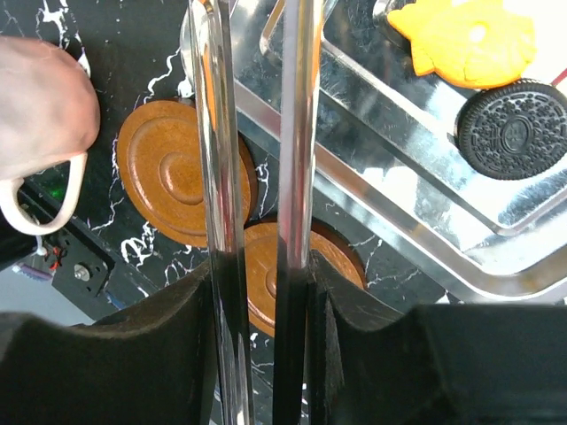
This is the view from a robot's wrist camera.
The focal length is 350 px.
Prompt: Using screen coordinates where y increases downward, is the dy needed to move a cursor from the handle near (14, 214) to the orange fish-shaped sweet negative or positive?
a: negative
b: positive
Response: a

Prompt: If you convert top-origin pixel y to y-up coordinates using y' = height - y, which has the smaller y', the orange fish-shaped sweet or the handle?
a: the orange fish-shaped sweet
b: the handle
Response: b

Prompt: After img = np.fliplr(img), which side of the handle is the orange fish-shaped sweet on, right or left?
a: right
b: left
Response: b

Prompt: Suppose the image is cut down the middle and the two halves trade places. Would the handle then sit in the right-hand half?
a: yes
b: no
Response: a

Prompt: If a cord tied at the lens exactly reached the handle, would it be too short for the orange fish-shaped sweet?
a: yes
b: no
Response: b

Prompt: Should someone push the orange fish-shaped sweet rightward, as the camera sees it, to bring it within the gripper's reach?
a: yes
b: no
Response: b

